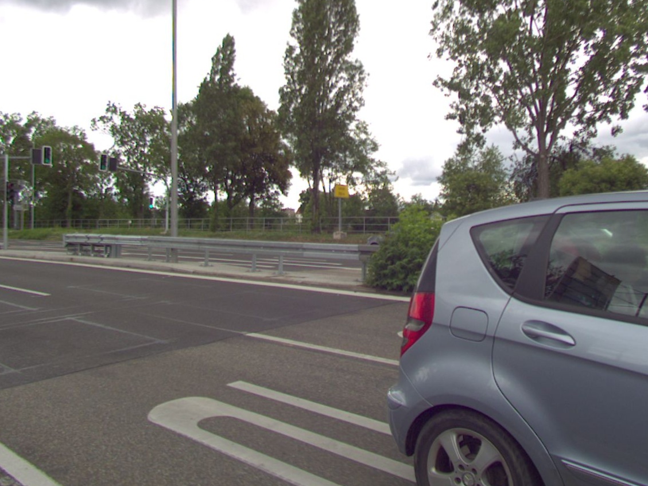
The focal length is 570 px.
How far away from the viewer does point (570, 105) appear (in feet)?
110

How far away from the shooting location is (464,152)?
117 feet

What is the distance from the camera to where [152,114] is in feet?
214

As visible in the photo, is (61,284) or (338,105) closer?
(61,284)

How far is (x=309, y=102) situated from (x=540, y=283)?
109 feet

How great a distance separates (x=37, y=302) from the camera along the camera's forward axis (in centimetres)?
1070

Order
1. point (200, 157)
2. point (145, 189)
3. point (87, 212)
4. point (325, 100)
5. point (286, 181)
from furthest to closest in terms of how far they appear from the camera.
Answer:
1. point (87, 212)
2. point (145, 189)
3. point (286, 181)
4. point (200, 157)
5. point (325, 100)

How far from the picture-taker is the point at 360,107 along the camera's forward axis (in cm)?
3760

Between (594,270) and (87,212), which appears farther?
(87,212)

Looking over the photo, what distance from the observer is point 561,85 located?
33.9m

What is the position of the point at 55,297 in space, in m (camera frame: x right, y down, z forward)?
(-5.14, 1.00, 11.33)

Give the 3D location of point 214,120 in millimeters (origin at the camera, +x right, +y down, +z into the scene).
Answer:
(-8530, -9320, 44629)

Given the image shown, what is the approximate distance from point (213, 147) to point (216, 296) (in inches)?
1369

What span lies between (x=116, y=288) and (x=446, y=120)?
21.4 metres

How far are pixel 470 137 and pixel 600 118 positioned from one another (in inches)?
302

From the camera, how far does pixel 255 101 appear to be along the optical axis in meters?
54.2

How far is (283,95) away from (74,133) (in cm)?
5112

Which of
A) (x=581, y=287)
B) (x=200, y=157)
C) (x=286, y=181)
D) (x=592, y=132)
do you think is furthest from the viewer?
(x=286, y=181)

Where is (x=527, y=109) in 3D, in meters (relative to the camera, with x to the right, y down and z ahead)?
(11.41, -7.29, 31.26)

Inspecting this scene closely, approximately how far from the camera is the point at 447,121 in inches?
1166

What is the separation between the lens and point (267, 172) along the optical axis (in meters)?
60.0

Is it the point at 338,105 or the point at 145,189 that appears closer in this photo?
the point at 338,105

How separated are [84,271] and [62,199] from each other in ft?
228
